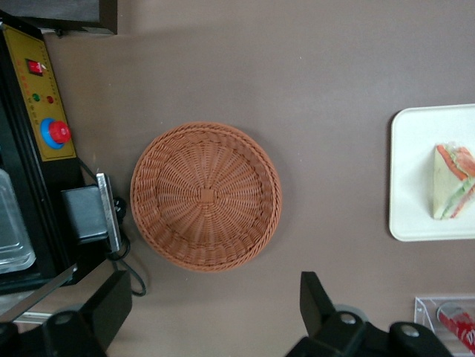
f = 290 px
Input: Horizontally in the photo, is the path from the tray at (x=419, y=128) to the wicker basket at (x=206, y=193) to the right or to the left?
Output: left
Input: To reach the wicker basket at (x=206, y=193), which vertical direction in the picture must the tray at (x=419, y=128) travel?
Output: down
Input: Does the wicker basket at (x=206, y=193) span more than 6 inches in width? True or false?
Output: true
